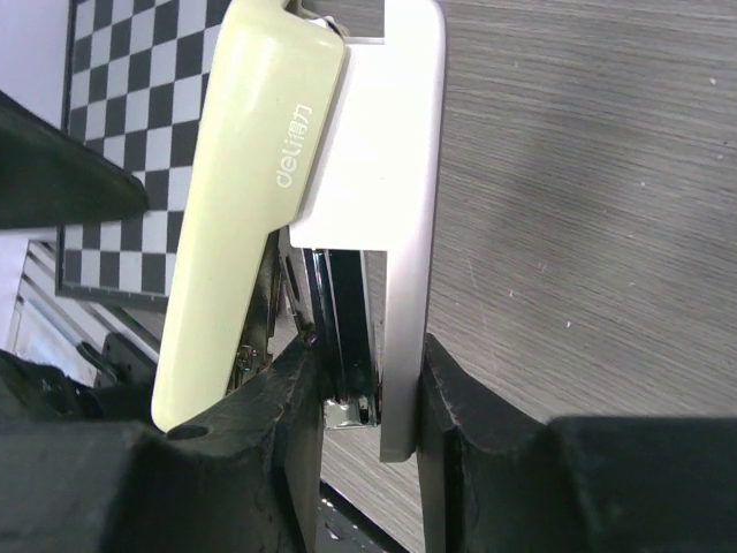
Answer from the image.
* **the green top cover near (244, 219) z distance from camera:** 9.4 cm
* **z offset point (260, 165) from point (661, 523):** 5.9 cm
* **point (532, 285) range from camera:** 26.8 cm
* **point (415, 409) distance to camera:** 11.0 cm
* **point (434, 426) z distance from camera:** 8.0 cm
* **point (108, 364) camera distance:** 47.9 cm
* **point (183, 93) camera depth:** 41.0 cm
